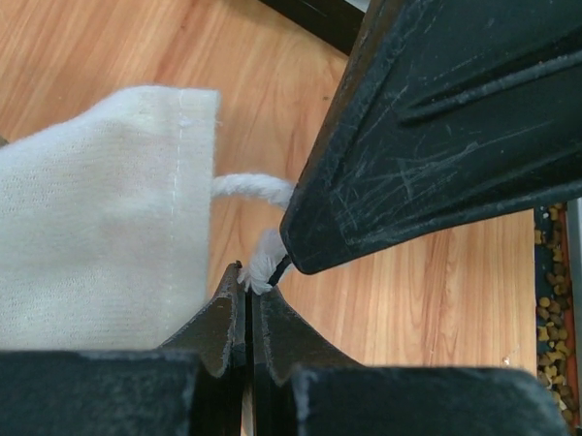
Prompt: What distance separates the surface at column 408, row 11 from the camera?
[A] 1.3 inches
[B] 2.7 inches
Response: [B]

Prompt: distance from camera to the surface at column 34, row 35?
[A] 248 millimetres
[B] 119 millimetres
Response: [A]

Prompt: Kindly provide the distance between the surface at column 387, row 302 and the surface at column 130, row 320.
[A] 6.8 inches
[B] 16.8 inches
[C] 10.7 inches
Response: [A]

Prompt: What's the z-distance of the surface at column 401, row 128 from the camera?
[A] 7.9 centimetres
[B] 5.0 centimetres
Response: [A]

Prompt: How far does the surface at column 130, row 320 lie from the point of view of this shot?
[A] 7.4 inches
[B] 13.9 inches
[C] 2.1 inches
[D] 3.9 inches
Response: [D]

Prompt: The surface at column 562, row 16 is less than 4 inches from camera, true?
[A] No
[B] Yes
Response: [B]

